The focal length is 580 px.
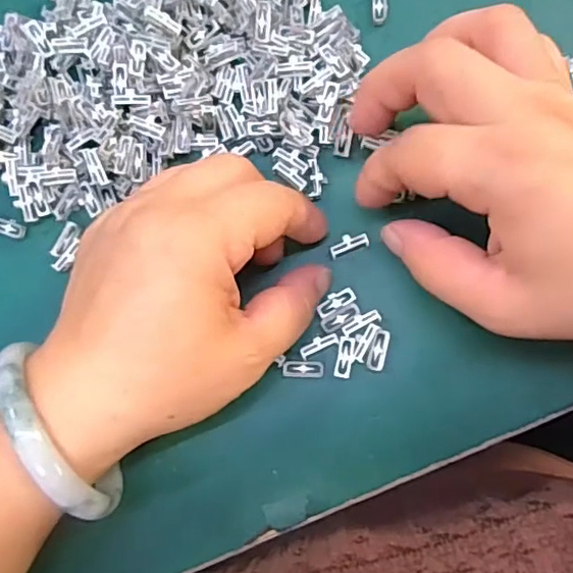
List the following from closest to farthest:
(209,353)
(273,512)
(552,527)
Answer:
(209,353), (552,527), (273,512)

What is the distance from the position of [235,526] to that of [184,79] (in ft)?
0.612

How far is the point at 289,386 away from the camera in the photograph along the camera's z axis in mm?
238

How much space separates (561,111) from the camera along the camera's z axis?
179 millimetres

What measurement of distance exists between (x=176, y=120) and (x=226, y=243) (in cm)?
8.8

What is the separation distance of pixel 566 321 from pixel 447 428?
7.2 cm

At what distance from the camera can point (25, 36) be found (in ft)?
0.851

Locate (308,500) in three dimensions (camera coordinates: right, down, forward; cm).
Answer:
(0.9, 8.6, 23.4)

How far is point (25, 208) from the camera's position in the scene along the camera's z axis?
253 millimetres

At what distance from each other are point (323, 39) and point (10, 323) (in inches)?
7.28

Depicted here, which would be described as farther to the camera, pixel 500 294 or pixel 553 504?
pixel 553 504

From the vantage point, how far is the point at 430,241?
0.211 m

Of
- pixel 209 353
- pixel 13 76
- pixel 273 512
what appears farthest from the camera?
pixel 13 76

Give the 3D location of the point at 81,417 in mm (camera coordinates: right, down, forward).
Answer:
(-65, 41, 183)

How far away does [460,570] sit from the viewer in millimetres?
204

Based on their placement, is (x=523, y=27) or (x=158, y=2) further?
(x=158, y=2)

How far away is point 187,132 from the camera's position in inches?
9.89

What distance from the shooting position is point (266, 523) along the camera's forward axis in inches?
9.20

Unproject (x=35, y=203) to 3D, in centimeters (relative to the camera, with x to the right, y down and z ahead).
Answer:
(-10.9, -3.6, 25.3)

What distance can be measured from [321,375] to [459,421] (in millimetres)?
58

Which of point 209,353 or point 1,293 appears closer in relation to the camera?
point 209,353

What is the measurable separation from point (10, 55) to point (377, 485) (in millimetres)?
243

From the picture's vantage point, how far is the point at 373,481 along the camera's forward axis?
9.18 inches
